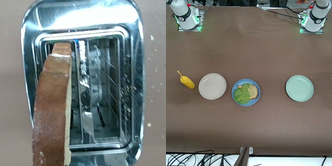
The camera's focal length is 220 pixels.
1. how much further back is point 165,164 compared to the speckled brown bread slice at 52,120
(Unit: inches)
15.6
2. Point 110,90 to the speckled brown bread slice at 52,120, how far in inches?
7.3
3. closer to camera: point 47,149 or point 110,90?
point 47,149
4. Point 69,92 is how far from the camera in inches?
5.6
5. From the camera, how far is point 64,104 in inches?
4.7
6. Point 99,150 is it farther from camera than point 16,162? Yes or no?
No.
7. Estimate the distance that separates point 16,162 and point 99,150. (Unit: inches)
11.1
